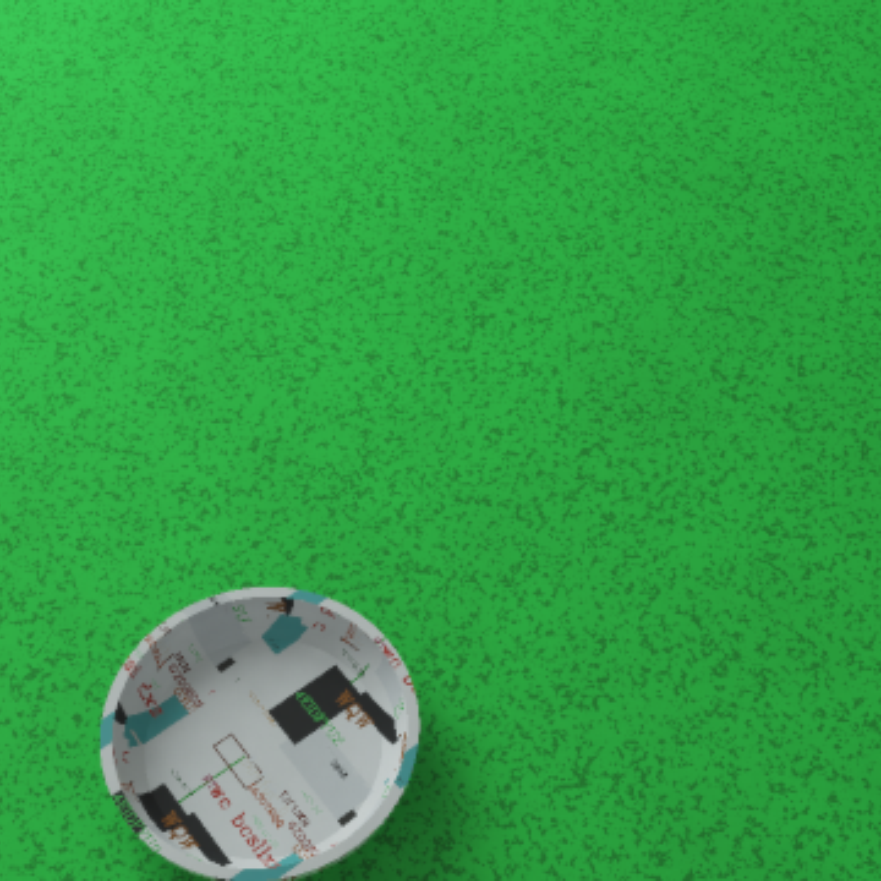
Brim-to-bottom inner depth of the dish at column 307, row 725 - 14 mm
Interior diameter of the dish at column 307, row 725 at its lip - 91 mm
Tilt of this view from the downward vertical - 36 deg
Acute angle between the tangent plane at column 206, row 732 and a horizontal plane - 0 deg
